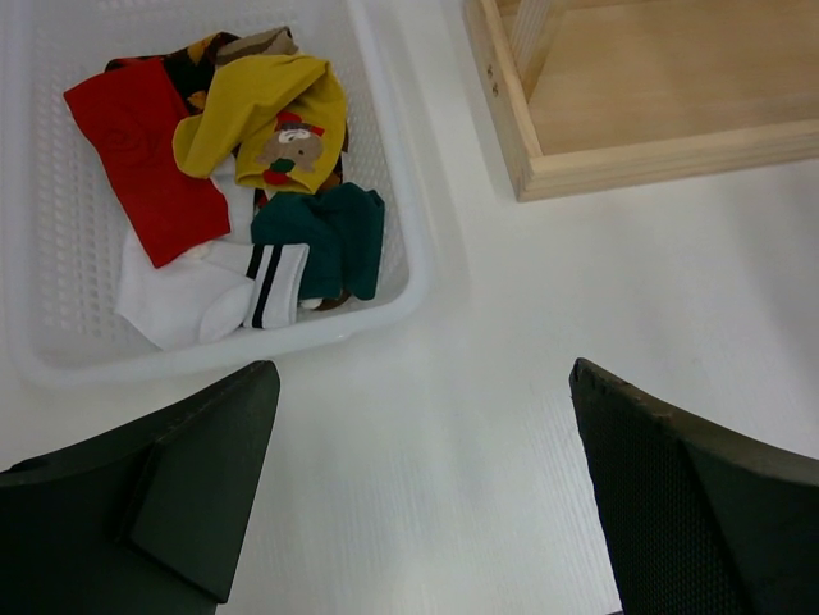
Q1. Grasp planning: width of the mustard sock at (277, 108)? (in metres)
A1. Roughly 0.112 m.

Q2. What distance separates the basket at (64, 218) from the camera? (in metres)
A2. Roughly 0.357 m.

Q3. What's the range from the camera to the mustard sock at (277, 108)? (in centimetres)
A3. It's about 39.0 cm away.

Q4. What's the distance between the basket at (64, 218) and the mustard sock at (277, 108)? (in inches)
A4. 6.9 in

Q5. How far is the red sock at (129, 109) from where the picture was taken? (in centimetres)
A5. 38.8 cm, roughly.

